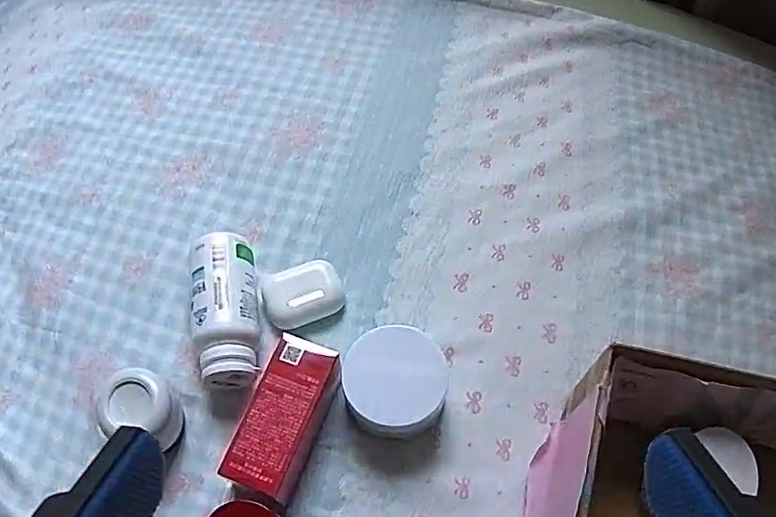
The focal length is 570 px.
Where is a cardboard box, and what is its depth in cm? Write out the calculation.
Position in the image: (267, 452)
Endpoints: (246, 403), (316, 432)
Span in the image = √((316 - 246)² + (432 - 403)²) = 76 px
Physical span ≈ 4.8 cm
Depth = focal length × physical span / span in the image = 570 × 4.8 / 76 = 36.0 cm
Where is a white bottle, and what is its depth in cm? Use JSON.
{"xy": [225, 288], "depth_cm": 38.2}
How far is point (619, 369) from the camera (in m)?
0.321
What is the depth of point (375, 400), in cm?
35.3
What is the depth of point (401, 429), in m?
0.350
